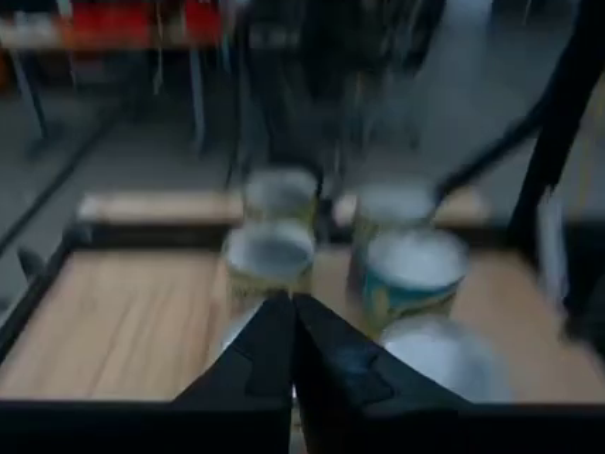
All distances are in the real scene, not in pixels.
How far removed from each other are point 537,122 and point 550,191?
0.368 feet

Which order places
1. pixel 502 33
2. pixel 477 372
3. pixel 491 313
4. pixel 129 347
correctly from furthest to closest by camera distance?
pixel 502 33
pixel 491 313
pixel 129 347
pixel 477 372

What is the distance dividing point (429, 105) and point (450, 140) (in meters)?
0.712

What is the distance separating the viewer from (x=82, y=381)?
1.668 feet

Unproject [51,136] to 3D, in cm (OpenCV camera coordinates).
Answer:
(-195.6, -70.8, 339.2)

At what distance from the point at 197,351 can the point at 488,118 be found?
3461 millimetres

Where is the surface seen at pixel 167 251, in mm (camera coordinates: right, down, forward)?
(-222, 39, 731)

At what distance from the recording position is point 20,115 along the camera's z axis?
3.777 metres

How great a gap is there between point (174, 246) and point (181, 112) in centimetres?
332.9

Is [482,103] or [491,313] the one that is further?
[482,103]

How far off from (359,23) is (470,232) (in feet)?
1.445

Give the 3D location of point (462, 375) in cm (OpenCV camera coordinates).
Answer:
(8.2, 7.6, 24.2)

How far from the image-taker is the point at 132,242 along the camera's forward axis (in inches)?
29.05

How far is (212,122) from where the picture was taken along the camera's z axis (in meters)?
3.594

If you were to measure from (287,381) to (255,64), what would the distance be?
43.8 cm

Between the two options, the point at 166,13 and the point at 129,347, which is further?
the point at 166,13

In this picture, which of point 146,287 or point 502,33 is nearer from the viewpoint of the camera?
point 146,287

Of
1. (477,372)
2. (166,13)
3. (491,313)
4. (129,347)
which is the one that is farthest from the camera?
(166,13)

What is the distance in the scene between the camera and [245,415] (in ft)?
0.110

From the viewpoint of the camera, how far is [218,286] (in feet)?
2.172

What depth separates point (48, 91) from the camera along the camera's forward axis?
4.032 metres

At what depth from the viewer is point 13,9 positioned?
115.63 inches

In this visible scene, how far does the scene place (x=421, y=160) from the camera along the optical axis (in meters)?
2.917
